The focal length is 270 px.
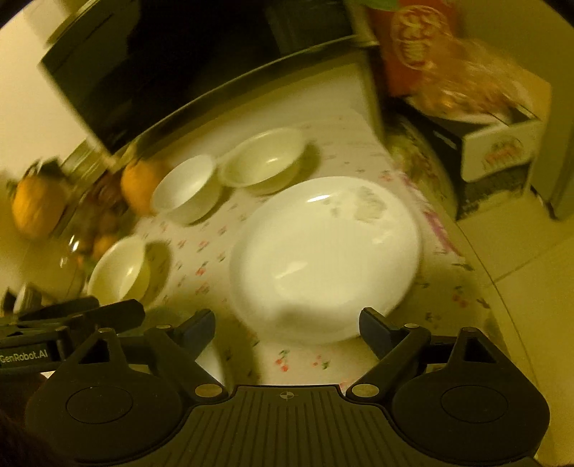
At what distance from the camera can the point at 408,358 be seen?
0.227 ft

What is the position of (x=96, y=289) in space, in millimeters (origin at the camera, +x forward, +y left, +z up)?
(305, 270, -58)

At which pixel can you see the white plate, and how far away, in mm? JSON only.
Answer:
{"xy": [323, 259], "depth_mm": 249}

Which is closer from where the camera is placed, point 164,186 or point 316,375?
point 316,375

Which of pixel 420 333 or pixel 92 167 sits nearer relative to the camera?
pixel 420 333

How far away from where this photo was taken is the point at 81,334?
115 mm

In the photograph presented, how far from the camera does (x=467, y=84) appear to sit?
0.345m

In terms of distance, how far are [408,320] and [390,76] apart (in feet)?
1.782

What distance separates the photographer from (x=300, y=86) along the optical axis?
391 mm

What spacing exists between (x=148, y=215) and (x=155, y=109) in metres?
0.175

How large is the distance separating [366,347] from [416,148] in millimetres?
570

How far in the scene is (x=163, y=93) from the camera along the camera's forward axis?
1.036 ft

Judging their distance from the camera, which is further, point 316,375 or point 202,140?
point 202,140

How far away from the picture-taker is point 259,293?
0.809 feet

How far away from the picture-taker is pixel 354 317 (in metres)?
0.206

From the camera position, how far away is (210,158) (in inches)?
13.71

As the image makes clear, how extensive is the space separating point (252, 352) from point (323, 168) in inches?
9.12

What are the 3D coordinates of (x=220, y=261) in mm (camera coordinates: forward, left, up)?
(300, 77, -15)
